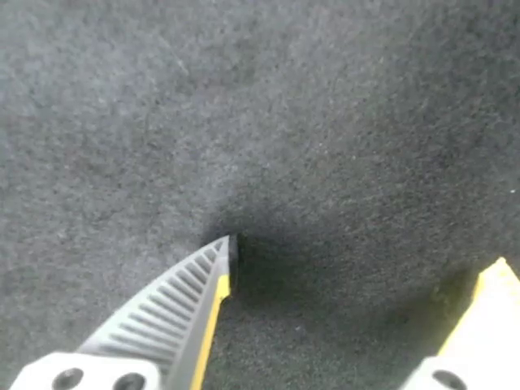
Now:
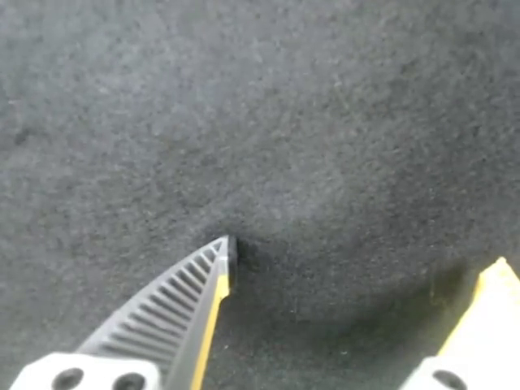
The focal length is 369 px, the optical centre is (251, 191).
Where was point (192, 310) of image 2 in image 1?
moved
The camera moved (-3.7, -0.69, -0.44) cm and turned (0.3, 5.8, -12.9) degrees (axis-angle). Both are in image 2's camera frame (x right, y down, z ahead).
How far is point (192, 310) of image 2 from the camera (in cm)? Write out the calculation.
Same point in image 1: it moved, so can't triangulate
Depth ≈ 11.9 cm
